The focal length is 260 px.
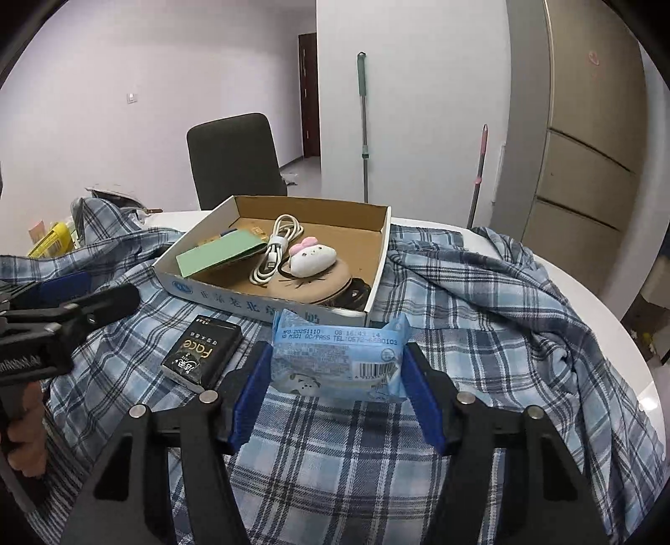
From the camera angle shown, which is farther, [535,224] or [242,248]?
[535,224]

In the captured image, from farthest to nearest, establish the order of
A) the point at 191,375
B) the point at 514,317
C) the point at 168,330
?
1. the point at 168,330
2. the point at 514,317
3. the point at 191,375

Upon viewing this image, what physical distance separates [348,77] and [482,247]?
114.3 cm

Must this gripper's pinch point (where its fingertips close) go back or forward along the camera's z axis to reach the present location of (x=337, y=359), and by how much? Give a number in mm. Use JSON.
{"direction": "back", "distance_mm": 21}

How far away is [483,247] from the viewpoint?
340mm

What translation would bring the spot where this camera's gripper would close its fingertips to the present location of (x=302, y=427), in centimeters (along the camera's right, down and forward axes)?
(-2.2, 6.5, 2.7)

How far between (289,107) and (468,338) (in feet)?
12.791

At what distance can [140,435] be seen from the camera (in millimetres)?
50

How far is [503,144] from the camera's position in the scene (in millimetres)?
934

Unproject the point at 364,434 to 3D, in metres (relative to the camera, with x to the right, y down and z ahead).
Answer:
(0.021, 0.105, 0.152)

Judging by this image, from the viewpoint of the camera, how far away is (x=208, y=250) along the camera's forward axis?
26.8 cm

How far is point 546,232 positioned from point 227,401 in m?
1.032

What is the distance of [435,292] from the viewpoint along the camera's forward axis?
0.264 meters

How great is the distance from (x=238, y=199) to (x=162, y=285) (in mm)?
181

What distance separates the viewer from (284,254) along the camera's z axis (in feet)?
1.015

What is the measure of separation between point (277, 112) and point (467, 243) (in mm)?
3446

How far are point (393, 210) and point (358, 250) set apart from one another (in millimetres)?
1135

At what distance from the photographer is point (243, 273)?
0.938 feet

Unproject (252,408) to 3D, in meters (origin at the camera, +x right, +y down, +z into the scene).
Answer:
(-0.030, 0.047, 0.083)

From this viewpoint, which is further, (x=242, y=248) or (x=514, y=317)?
(x=242, y=248)

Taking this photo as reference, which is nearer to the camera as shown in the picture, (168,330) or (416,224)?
(168,330)

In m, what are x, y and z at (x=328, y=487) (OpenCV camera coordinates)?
(-0.003, 0.129, 0.122)

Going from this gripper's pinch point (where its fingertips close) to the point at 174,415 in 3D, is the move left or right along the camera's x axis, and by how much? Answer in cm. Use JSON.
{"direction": "left", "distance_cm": 5.5}

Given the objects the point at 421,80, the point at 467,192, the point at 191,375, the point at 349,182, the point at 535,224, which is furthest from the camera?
the point at 349,182

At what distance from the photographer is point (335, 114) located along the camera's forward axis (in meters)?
1.117

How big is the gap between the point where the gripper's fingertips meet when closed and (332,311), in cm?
6.6

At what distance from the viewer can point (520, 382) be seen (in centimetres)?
16.7
